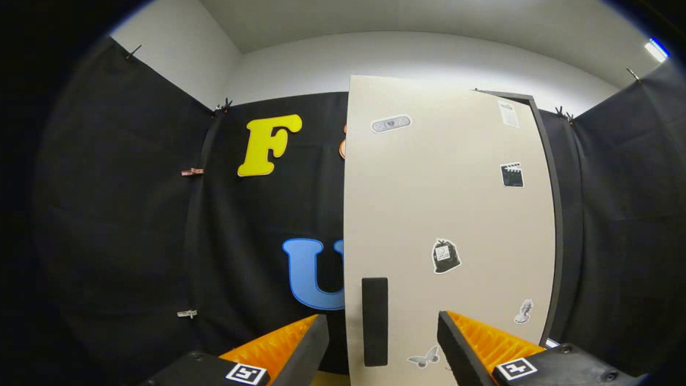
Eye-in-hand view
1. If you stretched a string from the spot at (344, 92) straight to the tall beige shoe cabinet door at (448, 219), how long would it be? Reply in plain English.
85.8 cm
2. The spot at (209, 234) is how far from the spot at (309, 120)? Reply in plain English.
That's roughly 64.3 cm.
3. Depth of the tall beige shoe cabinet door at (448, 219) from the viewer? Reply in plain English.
28.5 cm from the camera.
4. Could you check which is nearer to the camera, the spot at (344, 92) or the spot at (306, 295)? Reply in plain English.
The spot at (306, 295) is nearer.
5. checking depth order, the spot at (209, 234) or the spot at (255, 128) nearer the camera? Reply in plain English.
The spot at (209, 234), I think.
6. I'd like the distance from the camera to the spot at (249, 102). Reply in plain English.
I'd say 100.6 cm.
